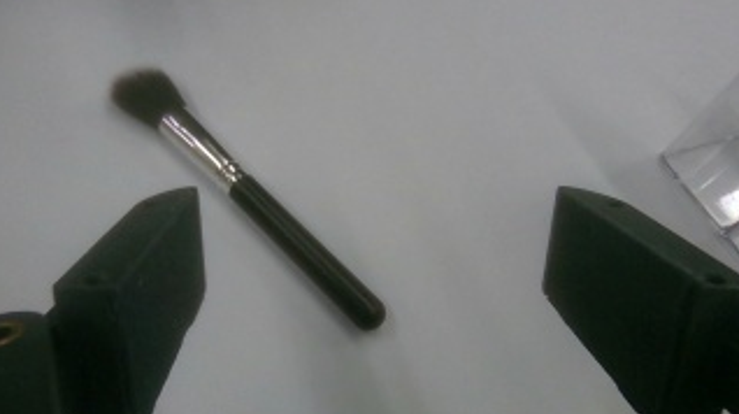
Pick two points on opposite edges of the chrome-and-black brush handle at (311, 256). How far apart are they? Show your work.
Physical size ≈ 7.6 cm
Edges: (238, 183), (380, 324)
Size in the image = √((380 − 238)² + (324 − 183)²) = 200 px
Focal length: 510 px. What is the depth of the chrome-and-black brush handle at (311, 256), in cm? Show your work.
Depth = focal length × physical size ÷ size in the image = 510 × 7.6 ÷ 200 = 19.4 cm
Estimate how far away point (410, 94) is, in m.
0.239
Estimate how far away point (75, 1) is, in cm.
26.0
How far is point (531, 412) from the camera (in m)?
0.164
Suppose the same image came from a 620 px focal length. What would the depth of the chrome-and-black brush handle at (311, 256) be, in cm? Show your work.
Depth = focal length × physical size ÷ size in the image = 620 × 7.6 ÷ 200 = 23.6 cm
